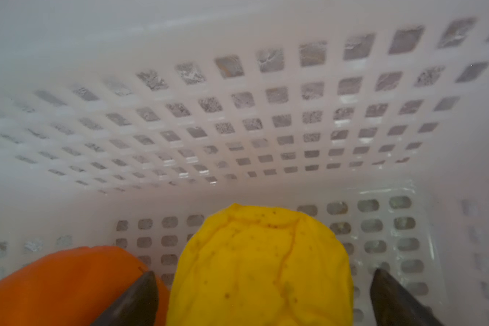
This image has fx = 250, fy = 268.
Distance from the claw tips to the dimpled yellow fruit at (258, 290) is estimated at 1.1 in.
